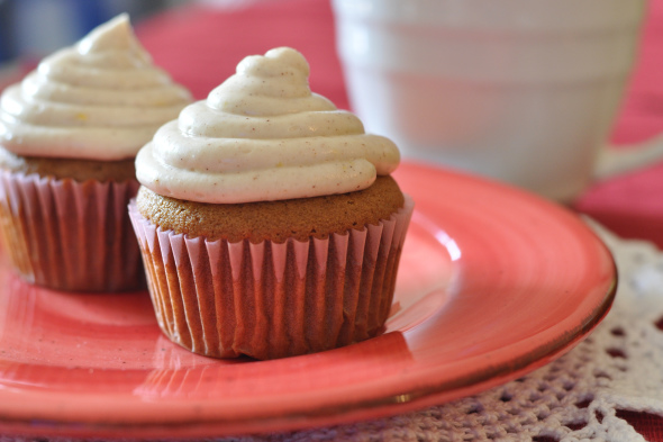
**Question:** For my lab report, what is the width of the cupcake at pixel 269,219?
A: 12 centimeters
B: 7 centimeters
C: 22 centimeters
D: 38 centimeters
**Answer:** B

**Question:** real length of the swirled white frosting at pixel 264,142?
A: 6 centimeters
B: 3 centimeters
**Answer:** A

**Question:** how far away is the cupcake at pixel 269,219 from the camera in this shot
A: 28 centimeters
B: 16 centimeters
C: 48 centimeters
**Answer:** A

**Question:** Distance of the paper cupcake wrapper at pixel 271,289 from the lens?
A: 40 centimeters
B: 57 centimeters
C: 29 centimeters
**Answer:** C

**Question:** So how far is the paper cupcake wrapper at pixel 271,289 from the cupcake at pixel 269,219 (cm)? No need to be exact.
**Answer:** 2 centimeters.

